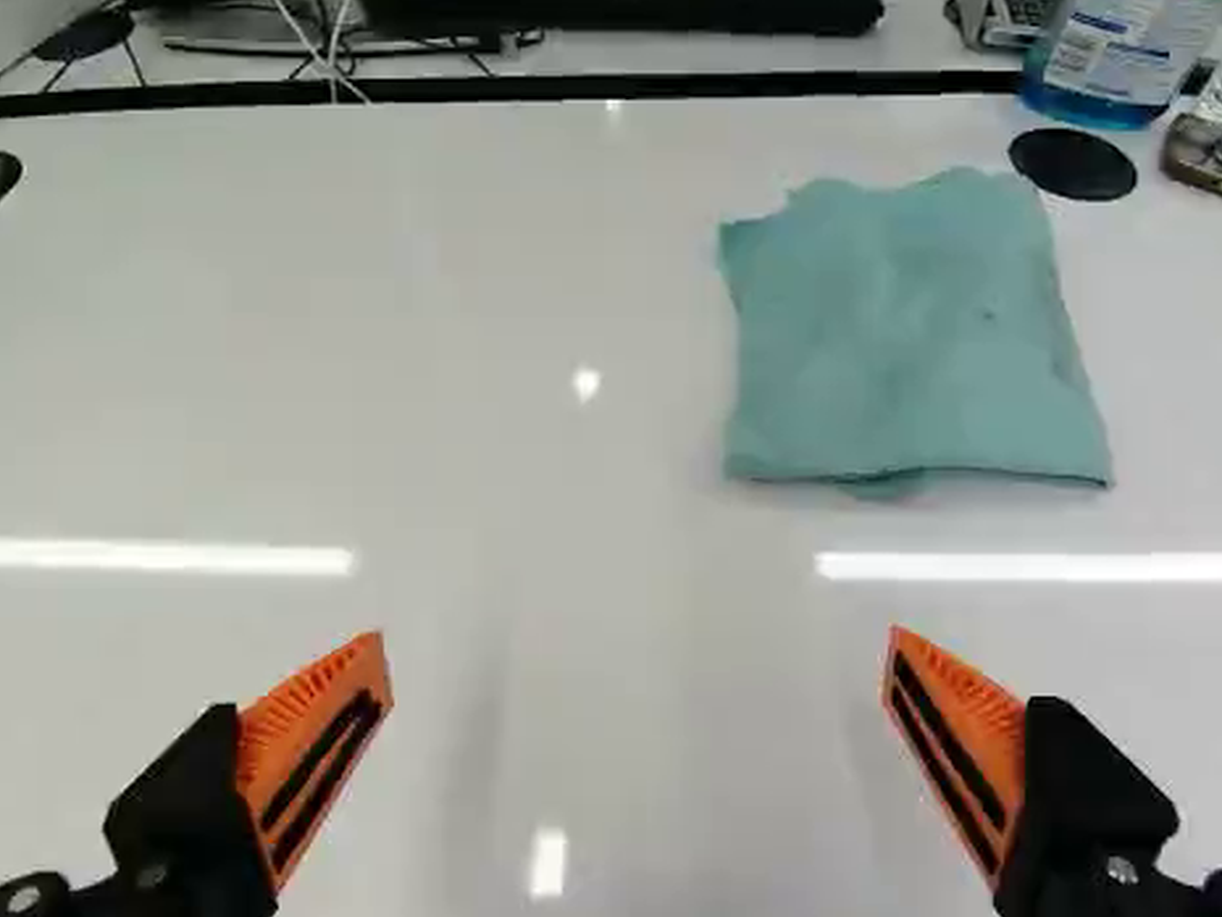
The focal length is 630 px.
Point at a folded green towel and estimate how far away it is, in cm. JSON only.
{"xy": [910, 327], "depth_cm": 33.7}
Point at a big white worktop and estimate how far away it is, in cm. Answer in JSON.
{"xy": [290, 382], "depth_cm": 35.5}
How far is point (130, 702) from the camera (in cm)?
26.5
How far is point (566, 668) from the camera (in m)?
0.271
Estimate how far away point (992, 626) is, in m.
0.279
